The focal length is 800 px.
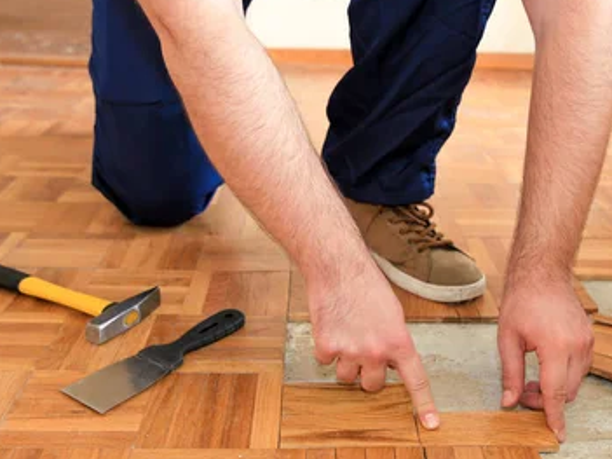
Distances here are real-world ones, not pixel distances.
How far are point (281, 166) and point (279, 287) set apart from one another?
1.51 ft

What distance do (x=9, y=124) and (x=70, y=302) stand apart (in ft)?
4.08

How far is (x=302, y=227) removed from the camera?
0.81 m

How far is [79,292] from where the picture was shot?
1.20m

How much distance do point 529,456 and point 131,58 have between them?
0.89m

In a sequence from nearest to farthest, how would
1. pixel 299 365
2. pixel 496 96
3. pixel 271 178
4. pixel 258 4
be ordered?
pixel 271 178
pixel 299 365
pixel 496 96
pixel 258 4

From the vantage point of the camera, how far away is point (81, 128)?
86.7 inches

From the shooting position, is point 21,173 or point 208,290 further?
point 21,173

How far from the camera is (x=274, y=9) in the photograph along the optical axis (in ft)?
10.4

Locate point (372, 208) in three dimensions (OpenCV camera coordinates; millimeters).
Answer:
(107, -33, 1276)

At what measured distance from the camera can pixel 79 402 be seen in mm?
927

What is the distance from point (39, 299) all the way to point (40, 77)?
1.89 m

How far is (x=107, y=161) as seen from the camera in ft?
4.75

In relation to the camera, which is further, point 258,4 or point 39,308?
point 258,4

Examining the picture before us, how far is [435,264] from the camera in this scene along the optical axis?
1.20m

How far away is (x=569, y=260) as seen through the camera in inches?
35.2

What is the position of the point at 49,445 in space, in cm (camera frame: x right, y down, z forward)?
(-27, 23, 85)

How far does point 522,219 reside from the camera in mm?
941

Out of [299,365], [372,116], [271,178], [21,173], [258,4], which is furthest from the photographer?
[258,4]

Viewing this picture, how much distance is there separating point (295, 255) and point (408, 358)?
159 mm

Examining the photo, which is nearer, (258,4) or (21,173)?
(21,173)

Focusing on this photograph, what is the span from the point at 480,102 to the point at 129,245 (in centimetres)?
156

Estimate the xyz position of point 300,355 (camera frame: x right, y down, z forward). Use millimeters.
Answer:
(-6, 164, 1039)
